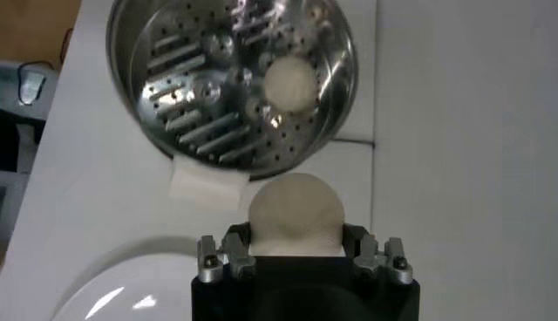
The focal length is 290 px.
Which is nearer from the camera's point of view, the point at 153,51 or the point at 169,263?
the point at 153,51

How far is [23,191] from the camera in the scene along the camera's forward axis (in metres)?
0.855

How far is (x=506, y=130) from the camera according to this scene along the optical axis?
1.931 ft

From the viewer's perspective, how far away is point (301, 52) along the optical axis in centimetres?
42.2

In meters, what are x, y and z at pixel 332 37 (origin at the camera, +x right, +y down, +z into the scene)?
(0.068, -0.168, 0.383)

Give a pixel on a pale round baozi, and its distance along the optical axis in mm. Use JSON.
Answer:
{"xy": [295, 212], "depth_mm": 212}

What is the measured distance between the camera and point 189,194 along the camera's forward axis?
31.9 cm

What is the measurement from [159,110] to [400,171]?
44.8cm

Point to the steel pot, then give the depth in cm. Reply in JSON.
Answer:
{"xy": [218, 79], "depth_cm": 40.1}

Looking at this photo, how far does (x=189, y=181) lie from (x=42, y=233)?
0.308m

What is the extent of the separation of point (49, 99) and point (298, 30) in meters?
0.968

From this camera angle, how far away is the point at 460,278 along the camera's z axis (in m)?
0.526

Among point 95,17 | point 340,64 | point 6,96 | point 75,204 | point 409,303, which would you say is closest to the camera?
point 409,303

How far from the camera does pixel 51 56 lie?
1204 millimetres

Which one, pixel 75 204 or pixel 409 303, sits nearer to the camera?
pixel 409 303

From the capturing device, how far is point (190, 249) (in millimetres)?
484

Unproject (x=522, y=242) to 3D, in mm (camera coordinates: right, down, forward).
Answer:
(478, 159, 563)

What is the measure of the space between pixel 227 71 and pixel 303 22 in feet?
0.434

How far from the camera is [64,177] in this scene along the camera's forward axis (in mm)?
460
